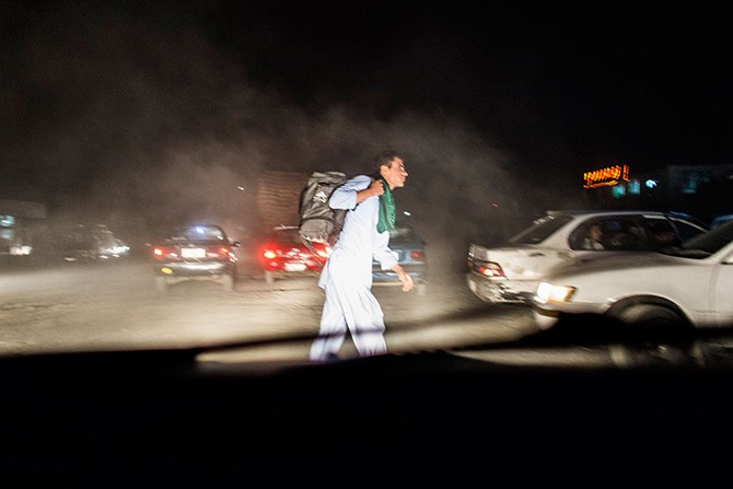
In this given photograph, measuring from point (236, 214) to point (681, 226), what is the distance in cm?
2128

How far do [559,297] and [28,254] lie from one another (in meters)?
21.9

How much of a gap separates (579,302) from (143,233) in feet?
113

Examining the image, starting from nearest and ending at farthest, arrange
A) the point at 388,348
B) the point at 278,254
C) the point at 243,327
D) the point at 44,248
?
1. the point at 388,348
2. the point at 243,327
3. the point at 278,254
4. the point at 44,248

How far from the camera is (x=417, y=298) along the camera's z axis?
431 inches

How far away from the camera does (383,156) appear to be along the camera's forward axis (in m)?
4.65

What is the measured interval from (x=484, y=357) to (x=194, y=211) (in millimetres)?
25086

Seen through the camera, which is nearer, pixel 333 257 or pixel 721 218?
pixel 333 257

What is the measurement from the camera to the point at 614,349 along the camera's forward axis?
5.24 m

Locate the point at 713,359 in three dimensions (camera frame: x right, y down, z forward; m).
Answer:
(2.81, 0.93, 5.04)

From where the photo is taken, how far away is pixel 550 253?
7680 mm

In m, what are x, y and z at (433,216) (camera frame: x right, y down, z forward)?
(2.95, -1.25, 27.31)

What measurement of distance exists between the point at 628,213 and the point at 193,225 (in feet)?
28.8

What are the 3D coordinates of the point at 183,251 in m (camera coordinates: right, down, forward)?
(-3.47, 0.12, 11.82)

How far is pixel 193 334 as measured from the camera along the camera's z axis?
24.3 ft

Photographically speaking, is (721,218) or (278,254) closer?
(721,218)

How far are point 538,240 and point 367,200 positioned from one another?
4141 mm

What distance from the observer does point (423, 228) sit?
27.4 metres

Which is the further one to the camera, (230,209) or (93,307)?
(230,209)

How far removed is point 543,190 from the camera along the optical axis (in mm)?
34406

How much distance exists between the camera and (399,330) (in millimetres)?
7660

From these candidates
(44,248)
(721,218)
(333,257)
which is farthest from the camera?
(44,248)

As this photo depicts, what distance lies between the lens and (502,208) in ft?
86.4
